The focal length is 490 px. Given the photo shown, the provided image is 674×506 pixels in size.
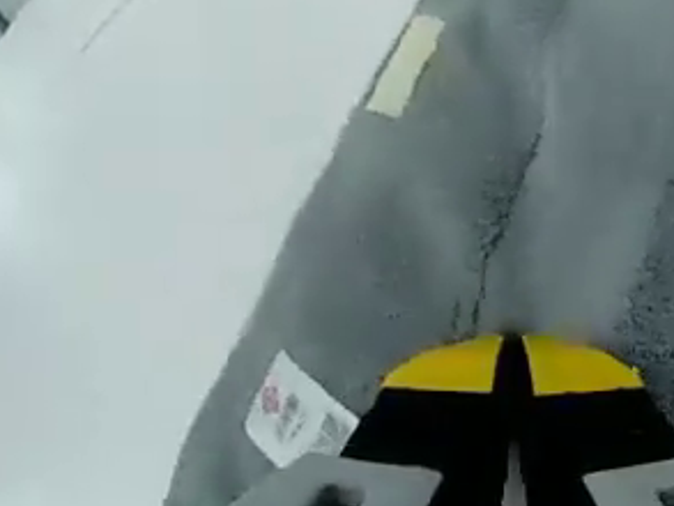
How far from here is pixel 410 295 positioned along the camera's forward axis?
139mm

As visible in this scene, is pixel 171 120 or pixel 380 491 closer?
pixel 380 491

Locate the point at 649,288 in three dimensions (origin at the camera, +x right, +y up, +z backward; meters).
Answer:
(0.077, -0.012, -0.105)

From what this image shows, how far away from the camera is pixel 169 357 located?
20.2cm

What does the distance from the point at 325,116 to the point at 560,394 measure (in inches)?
5.81

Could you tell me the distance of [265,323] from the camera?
0.549 feet

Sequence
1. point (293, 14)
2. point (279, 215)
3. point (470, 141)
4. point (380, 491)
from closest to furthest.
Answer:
point (380, 491), point (470, 141), point (279, 215), point (293, 14)

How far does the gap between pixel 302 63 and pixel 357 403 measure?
0.501 feet

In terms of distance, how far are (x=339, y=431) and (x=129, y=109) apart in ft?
0.820

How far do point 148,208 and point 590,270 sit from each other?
0.210 m

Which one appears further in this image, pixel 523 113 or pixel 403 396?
pixel 523 113

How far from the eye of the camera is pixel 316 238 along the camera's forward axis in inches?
6.43

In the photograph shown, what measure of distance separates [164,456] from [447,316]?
0.468ft

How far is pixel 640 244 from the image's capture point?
109mm

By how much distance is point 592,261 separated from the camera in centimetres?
11.5

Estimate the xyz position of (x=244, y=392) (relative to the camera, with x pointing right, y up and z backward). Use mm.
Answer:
(-33, -47, -161)

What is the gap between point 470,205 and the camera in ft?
0.451

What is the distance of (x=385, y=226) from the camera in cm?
15.0

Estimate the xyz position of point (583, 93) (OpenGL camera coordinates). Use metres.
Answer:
(0.073, 0.048, -0.128)

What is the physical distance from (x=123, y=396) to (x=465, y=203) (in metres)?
0.185

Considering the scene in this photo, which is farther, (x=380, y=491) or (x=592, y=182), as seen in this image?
(x=592, y=182)

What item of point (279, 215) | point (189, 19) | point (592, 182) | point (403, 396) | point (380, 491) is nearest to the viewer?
point (380, 491)

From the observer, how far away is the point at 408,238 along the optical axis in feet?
0.473
